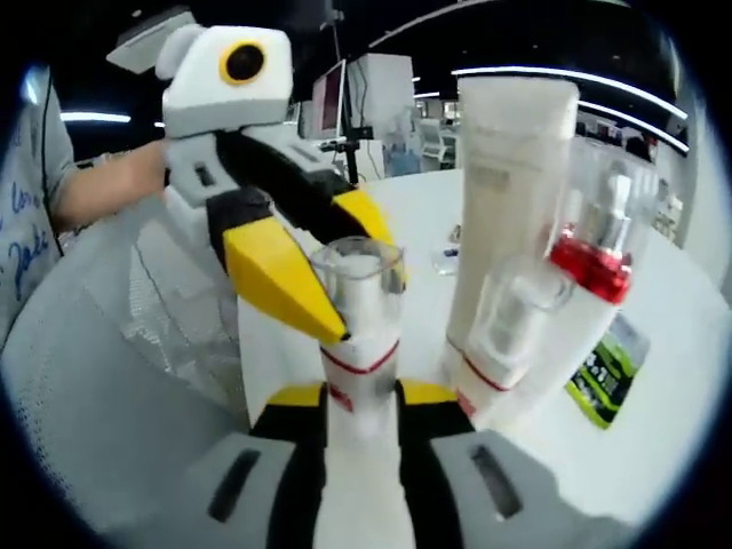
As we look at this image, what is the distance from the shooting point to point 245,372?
17.8 cm

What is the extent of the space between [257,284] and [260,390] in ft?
0.458

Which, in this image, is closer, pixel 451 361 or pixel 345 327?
pixel 345 327

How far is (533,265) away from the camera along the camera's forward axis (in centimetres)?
7.0

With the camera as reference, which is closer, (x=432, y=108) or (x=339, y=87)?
(x=339, y=87)

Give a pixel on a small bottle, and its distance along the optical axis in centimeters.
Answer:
(361, 343), 8.2 centimeters

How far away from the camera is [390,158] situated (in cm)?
352.4

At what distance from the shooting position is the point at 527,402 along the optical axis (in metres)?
0.089

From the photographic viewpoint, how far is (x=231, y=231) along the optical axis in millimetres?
67

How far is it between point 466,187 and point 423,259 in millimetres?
196

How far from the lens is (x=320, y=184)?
0.333 ft

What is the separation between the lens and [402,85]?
348.0 cm

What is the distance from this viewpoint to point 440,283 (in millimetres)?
254

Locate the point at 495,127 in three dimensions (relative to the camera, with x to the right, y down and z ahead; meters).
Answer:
(0.054, -0.060, 0.075)

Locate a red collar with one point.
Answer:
(595, 269)

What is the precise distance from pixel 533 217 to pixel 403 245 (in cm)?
25.6

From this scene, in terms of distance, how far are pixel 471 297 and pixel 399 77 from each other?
499.5 cm

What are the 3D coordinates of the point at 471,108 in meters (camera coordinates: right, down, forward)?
(0.049, -0.074, 0.081)

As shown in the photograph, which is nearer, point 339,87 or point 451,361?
point 451,361
